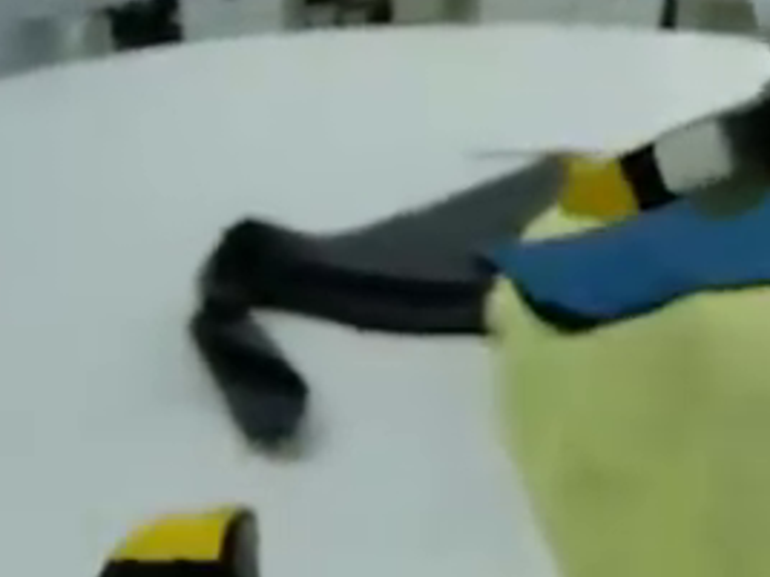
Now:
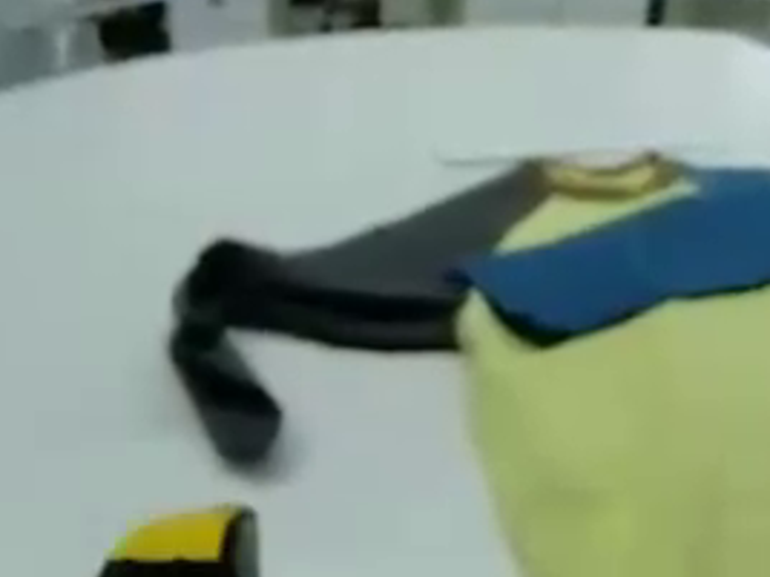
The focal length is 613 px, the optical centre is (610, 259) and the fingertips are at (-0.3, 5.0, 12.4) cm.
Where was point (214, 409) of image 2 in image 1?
[238, 387]
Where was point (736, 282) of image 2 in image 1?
[762, 276]
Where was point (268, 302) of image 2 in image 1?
[294, 284]
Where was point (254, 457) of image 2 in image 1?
[279, 436]
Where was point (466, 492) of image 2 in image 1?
[496, 474]
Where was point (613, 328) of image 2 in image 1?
[640, 317]
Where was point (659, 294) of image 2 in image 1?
[685, 285]
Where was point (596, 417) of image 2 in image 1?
[623, 404]
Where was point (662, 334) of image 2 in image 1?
[688, 324]
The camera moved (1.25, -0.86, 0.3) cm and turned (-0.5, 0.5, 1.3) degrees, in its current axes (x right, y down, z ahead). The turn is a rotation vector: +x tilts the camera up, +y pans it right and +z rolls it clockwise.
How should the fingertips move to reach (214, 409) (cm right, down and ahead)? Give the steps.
In image 1: (238, 387)
Lens distortion: too large to triangulate
Depth ≈ 22.7 cm
Right of the camera ≈ -17.8 cm
Down from the camera ≈ 6.8 cm
From the fingertips = (right, down, depth) - fingertips = (-17.8, 6.8, 22.7) - (-0.3, 5.0, 12.4) = (-17.5, 1.8, 10.3) cm
Between the fingers? no
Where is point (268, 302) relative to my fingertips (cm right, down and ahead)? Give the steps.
In image 1: (294, 284)
Lens distortion: too large to triangulate
Depth ≈ 29.5 cm
Right of the camera ≈ -18.6 cm
Down from the camera ≈ 2.4 cm
From the fingertips = (right, down, depth) - fingertips = (-18.6, 2.4, 29.5) - (-0.3, 5.0, 12.4) = (-18.3, -2.6, 17.1) cm
Between the fingers? no
